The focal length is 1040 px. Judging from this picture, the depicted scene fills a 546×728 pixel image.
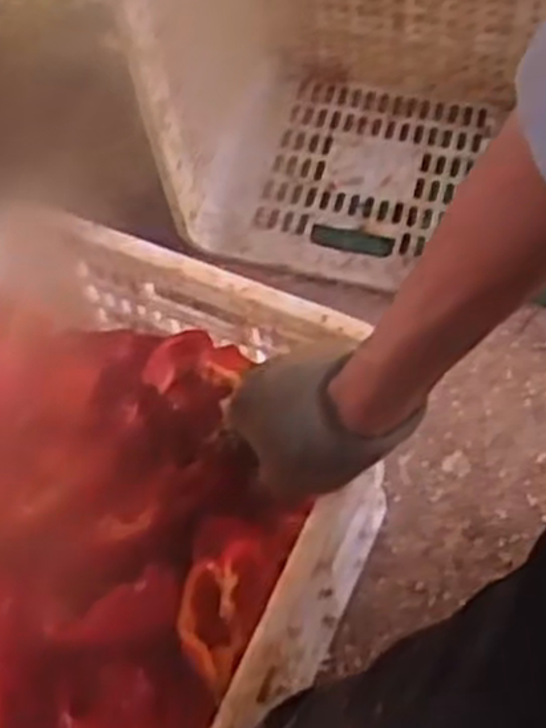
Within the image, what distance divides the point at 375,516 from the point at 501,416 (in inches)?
6.42

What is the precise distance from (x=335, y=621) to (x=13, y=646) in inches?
13.28

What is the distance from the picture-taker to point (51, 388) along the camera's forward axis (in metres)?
0.806

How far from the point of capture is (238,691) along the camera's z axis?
25.12 inches

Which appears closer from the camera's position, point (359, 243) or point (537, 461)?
point (537, 461)

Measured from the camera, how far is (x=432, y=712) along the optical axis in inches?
16.71

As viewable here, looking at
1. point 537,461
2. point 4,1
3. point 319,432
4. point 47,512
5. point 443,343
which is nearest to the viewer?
point 443,343

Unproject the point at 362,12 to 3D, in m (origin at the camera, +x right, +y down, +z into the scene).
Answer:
(0.100, -0.392, 1.136)

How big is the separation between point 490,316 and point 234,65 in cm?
70.8

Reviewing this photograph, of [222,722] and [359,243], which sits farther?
[359,243]

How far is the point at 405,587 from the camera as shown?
0.963m

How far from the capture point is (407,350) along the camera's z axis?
0.612 m

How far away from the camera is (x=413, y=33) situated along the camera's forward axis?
1155 mm

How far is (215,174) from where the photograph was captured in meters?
1.149

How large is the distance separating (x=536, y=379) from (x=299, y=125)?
412mm

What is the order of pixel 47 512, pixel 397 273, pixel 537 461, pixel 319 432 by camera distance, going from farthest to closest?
1. pixel 397 273
2. pixel 537 461
3. pixel 47 512
4. pixel 319 432

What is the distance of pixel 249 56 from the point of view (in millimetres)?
1209

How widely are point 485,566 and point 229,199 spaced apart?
47.9 cm

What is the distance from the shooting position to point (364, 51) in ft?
3.888

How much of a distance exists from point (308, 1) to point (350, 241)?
282 mm

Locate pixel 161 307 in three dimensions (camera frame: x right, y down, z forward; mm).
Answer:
(-94, -48, 870)

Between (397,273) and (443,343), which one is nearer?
(443,343)

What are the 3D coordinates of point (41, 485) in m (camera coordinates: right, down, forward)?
(-0.171, 0.089, 0.777)
